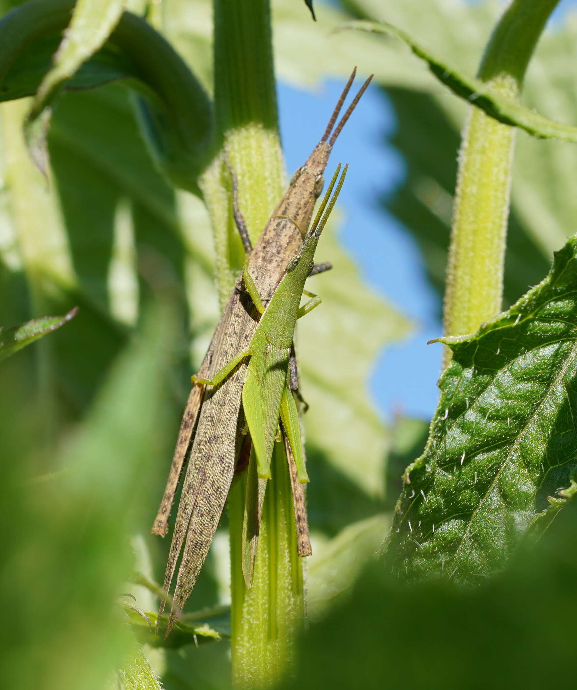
- What's the distance to the mating grasshopper pair from the camera position (centimeters)?
- Depth: 8.9 cm.
- Let me check the distance from the spot at (47, 581) to the mating grasshopper pair at (248, 381). Use centimeters.
- It's about 4.6 cm.
- quick q: the spot at (542, 411) farther from cam than the spot at (47, 581)? Answer yes or no.
- Yes
- What's the z-distance of the spot at (86, 377) from the camera (centimeters)?
- Approximately 12.8 cm.
